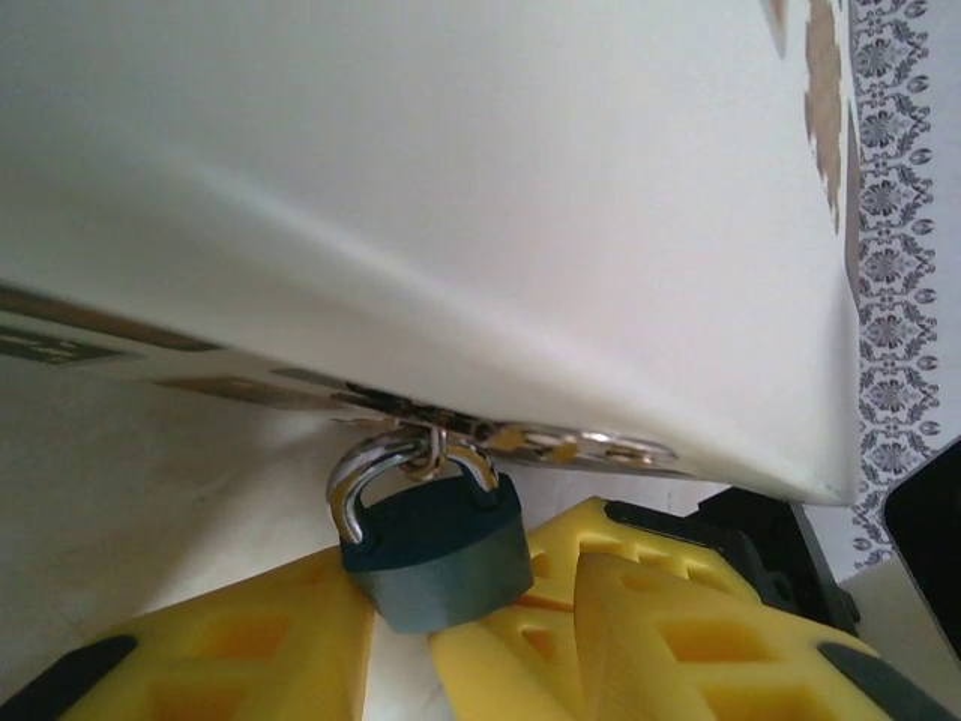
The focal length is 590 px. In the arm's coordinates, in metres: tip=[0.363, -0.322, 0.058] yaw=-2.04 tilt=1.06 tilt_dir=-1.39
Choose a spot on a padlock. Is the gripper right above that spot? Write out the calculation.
Padlock: at (439, 556)
Where the gripper would land: (311, 549)
Gap right in the image: about -0.017 m (measured parallel to the ground, though from here the point appears right of the landing spot)
Gap up in the image: about 0.008 m
Image right, in the arm's axes = (cos(yaw), sin(yaw)) = (cos(-2.04), sin(-2.04)) = (-0.452, -0.892)
Image up, in the arm's axes = (-sin(yaw), cos(yaw)) = (0.892, -0.452)
Move = gap right * image right + gap up * image up = -0.017 * (-0.452, -0.892) + 0.008 * (0.892, -0.452) = (0.015, 0.012) m
Goal = tip + move = (0.363, -0.322) + (0.015, 0.012) = (0.378, -0.310) m
Length of the move = sqrt(0.015^2 + 0.012^2) = 0.019 m
Lined up (within 0.02 m)? 0.019 < 0.02, so yes
